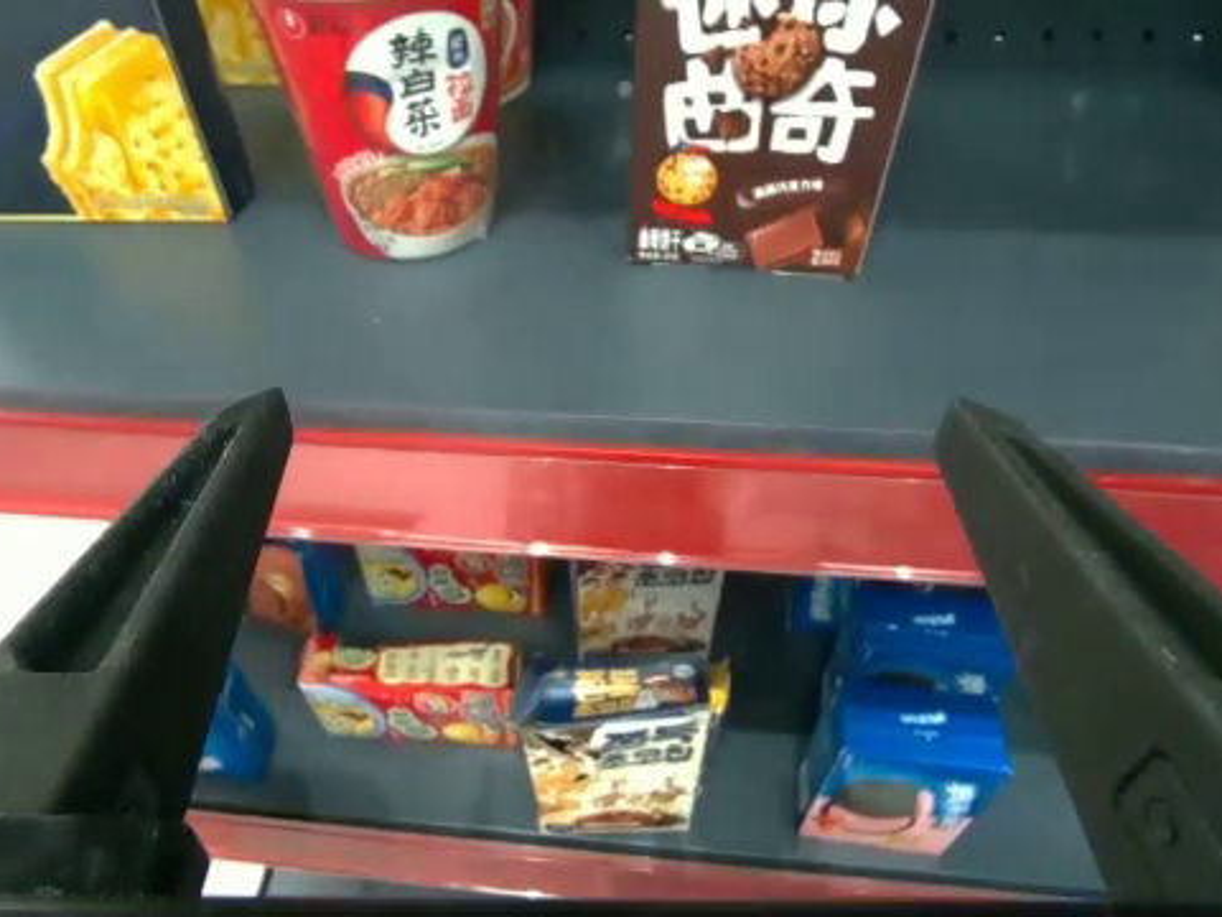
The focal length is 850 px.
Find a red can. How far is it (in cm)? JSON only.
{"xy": [390, 75], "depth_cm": 27.3}
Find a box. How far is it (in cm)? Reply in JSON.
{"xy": [34, 110], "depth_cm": 32.7}
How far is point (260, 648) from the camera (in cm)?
66.3
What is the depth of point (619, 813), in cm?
54.3
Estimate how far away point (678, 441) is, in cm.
27.8
